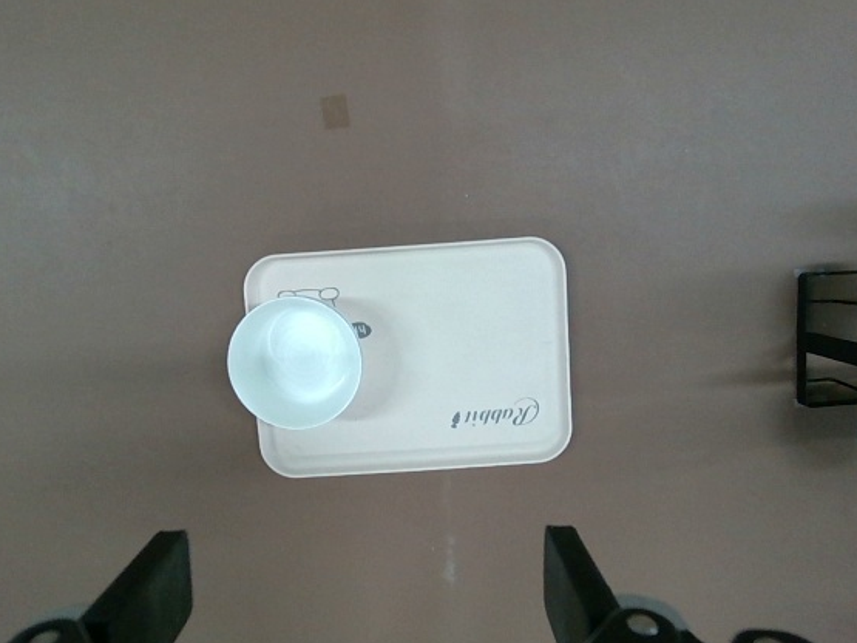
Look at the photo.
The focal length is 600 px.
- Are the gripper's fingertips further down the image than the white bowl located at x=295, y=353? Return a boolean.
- True
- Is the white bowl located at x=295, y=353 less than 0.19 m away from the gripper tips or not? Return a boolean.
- False
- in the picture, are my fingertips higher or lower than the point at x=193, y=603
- Higher
